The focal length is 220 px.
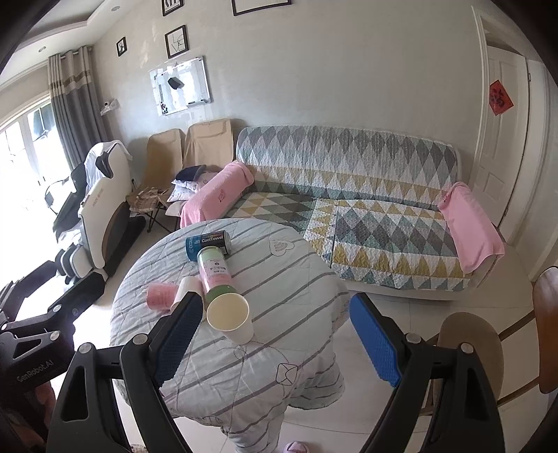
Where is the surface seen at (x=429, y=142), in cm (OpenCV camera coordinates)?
(103.7, -64.9, 106.0)

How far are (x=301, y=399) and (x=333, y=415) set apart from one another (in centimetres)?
53.8

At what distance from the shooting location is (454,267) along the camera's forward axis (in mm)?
805

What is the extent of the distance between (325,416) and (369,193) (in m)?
1.313

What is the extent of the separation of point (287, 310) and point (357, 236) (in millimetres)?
765

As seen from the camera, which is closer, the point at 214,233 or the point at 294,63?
the point at 214,233

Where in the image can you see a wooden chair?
(488, 345)

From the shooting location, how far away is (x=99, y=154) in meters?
1.467

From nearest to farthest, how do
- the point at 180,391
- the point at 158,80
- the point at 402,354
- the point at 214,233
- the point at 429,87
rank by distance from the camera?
1. the point at 402,354
2. the point at 180,391
3. the point at 214,233
4. the point at 429,87
5. the point at 158,80

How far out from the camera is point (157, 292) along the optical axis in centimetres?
41.3

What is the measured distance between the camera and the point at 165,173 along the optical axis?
6.232 feet

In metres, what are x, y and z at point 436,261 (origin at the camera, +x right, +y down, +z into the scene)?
(0.803, 0.113, 0.847)

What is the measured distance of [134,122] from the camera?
1.778 m

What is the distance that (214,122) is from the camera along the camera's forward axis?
153.6 centimetres

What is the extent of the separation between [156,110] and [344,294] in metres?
2.257

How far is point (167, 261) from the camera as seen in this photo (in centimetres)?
56.6

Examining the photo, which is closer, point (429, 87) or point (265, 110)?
point (429, 87)

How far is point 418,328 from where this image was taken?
96.3cm
